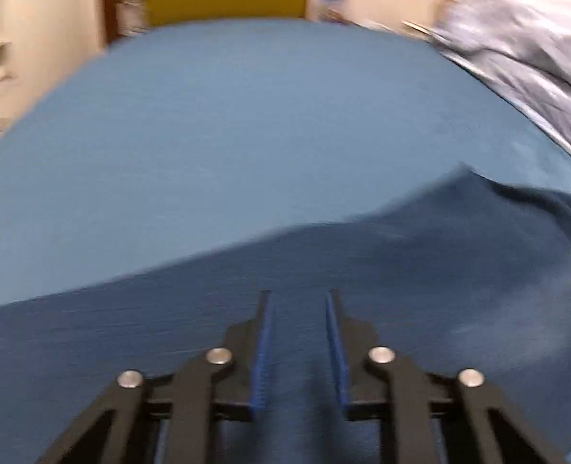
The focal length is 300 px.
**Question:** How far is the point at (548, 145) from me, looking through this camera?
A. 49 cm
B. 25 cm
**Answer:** A.

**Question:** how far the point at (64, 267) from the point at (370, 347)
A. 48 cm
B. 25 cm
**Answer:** B.

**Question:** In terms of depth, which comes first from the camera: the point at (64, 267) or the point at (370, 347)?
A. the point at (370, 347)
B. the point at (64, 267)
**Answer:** A.

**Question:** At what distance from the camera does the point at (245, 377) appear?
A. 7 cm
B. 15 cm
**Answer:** A.

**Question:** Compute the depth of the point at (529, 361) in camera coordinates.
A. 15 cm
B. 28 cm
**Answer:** A.

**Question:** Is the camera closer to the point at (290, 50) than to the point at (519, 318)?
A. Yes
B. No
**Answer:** B.

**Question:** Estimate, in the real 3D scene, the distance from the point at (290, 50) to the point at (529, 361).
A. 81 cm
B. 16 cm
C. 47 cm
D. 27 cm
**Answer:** A.

